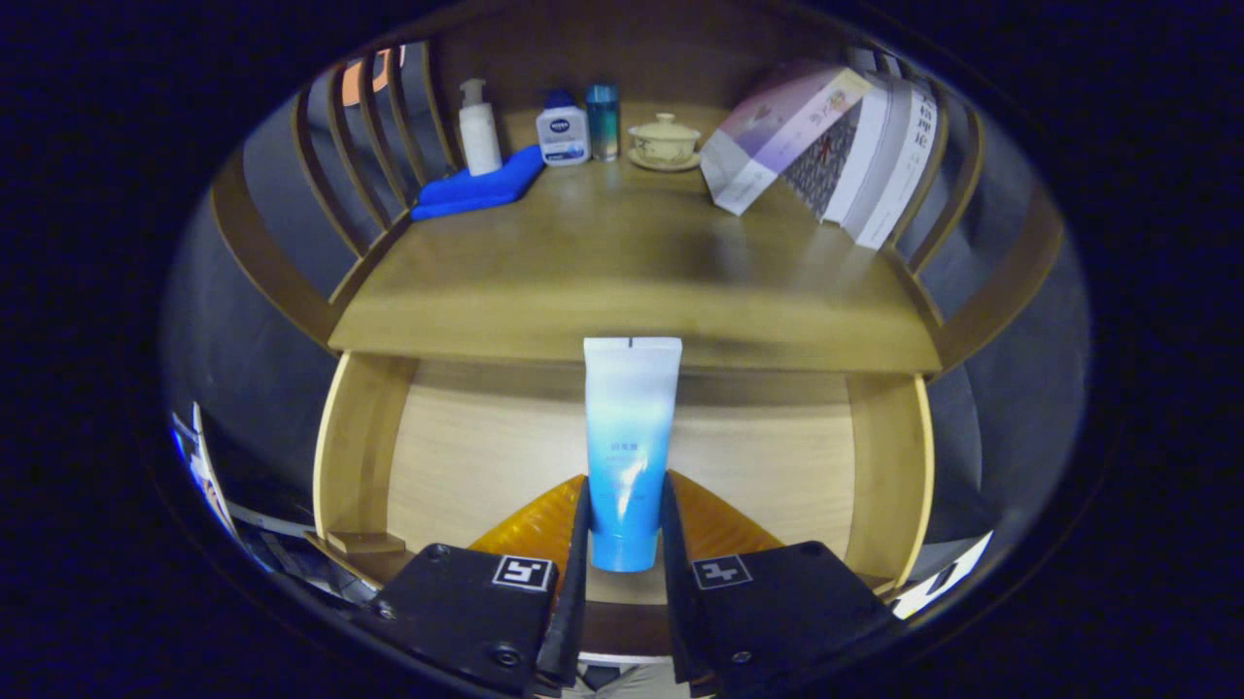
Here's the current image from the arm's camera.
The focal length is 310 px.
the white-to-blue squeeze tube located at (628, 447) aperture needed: 3.2 cm
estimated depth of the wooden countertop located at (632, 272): 20.8 cm
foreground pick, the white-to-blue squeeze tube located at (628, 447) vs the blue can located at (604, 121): the white-to-blue squeeze tube
